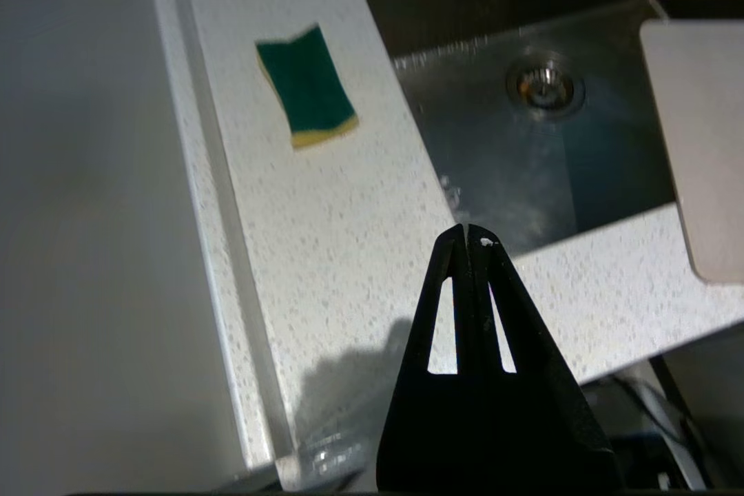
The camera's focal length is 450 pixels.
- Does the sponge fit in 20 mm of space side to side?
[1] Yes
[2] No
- 2
